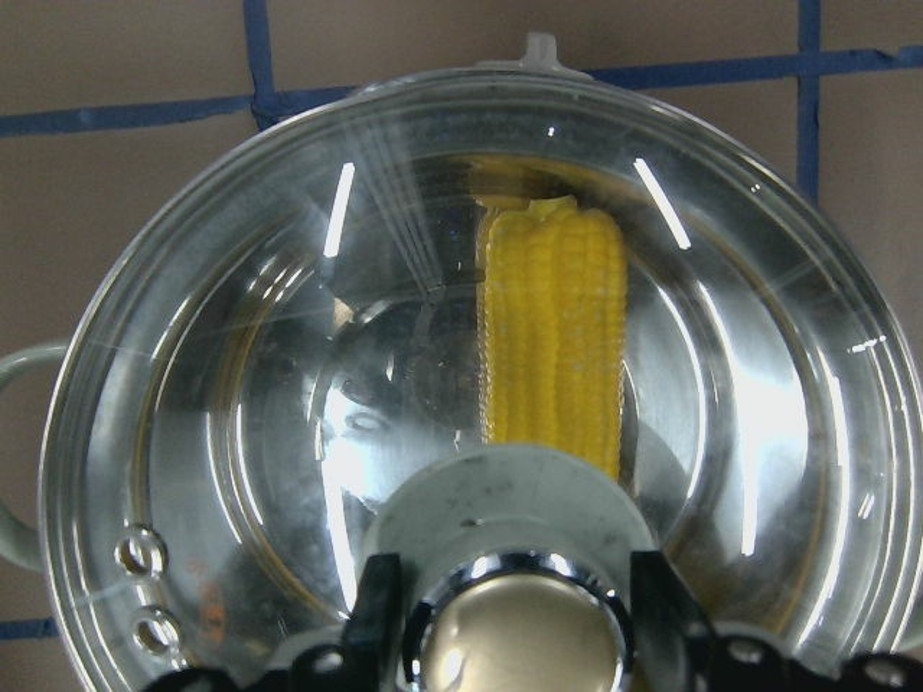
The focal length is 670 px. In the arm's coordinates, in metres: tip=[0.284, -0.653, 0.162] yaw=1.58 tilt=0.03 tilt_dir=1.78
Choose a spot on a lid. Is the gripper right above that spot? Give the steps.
Lid: pixel (277, 359)
Spot straight below the gripper: (514, 589)
Offset right in the image ≈ -0.077 m
Offset up in the image ≈ 0.047 m
Image right, in the arm's axes = (cos(yaw), sin(yaw)) = (cos(1.58), sin(1.58)) = (-0.009, 1.000)
Image up, in the arm's axes = (-sin(yaw), cos(yaw)) = (-1.000, -0.009)
Move = offset right × image right + offset up × image up = -0.077 × (-0.009, 1.000) + 0.047 × (-1.000, -0.009) = (-0.046, -0.077) m
Goal = tip + move = (0.284, -0.653) + (-0.046, -0.077) = (0.238, -0.730) m
Length of the move = √((-0.046)² + (-0.077)²) = 0.090 m
Lined up (within 0.02 m)? 0.090 ≥ 0.02, so no
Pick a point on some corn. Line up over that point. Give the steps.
Corn: pixel (555, 263)
Spot straight below the gripper: (514, 589)
Offset right in the image ≈ 0.020 m
Offset up in the image ≈ 0.079 m
Image right, in the arm's axes = (cos(yaw), sin(yaw)) = (cos(1.58), sin(1.58)) = (-0.009, 1.000)
Image up, in the arm's axes = (-sin(yaw), cos(yaw)) = (-1.000, -0.009)
Move = offset right × image right + offset up × image up = 0.020 × (-0.009, 1.000) + 0.079 × (-1.000, -0.009) = (-0.079, 0.019) m
Goal = tip + move = (0.284, -0.653) + (-0.079, 0.019) = (0.205, -0.634) m
Length of the move = √((-0.079)² + 0.019²) = 0.081 m
Already lined up (within 0.02 m)? 0.081 ≥ 0.02, so no
